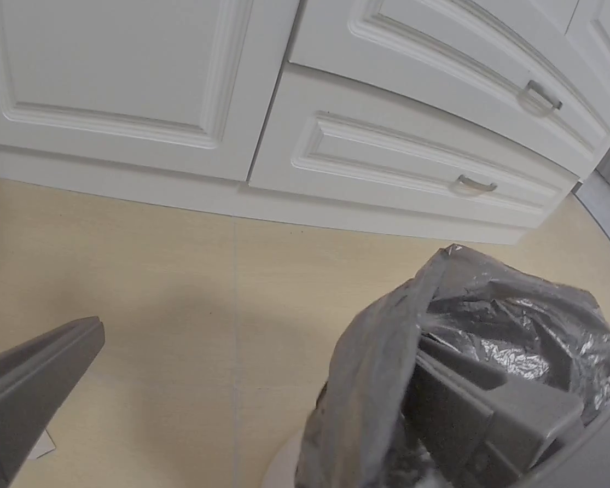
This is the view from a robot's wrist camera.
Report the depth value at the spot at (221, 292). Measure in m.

0.37

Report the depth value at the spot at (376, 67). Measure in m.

0.28

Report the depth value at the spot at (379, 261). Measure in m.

0.52

